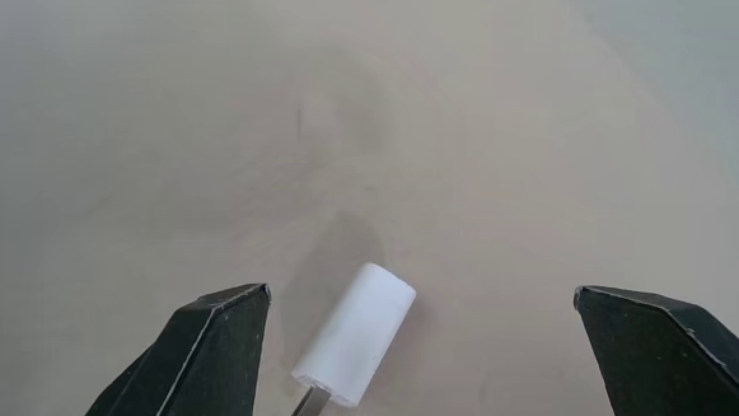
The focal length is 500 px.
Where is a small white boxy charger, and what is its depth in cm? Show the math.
Location: (355, 333)
Endpoints: (318, 333), (376, 371)
Span in pixels = √((376 − 318)² + (371 − 333)²) = 69 px
Real span ≈ 2.3 cm
Distance = focal length × real span ÷ span in pixels = 500 × 2.3 ÷ 69 = 16.7 cm
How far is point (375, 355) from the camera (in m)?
0.169
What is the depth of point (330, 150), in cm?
21.2
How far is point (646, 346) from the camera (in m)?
0.079
